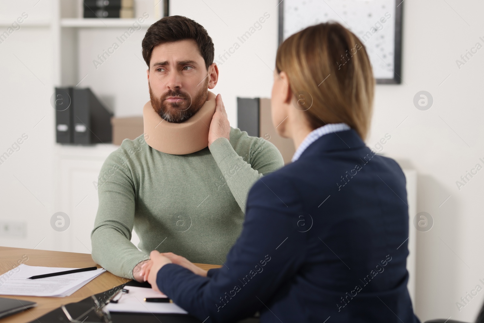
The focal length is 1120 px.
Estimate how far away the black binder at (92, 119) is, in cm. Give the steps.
Edge pixels: (87, 88), (87, 143)
True size across the line of sight ≈ 23.4 cm
Size in pixels = 143 - 88 = 55 px
Depth = focal length × true size / size in pixels = 1120 × 23.4 / 55 = 476.5 cm
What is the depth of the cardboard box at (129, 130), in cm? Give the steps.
Edge pixels: (112, 130), (143, 130)
True size across the line of sight ≈ 12.9 cm
Size in pixels = 143 - 112 = 31 px
Depth = focal length × true size / size in pixels = 1120 × 12.9 / 31 = 466.1 cm
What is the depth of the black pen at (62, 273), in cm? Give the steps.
Edge pixels: (28, 278), (96, 267)
True size across the line of sight ≈ 19.9 cm
Size in pixels = √((96 - 28)² + (278 - 267)²) = 69 px
Depth = focal length × true size / size in pixels = 1120 × 19.9 / 69 = 323.0 cm
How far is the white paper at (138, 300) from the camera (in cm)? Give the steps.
Edge pixels: (105, 308), (186, 311)
True size across the line of sight ≈ 21.7 cm
Size in pixels = √((186 - 105)² + (311 - 308)²) = 81 px
Depth = focal length × true size / size in pixels = 1120 × 21.7 / 81 = 300.0 cm
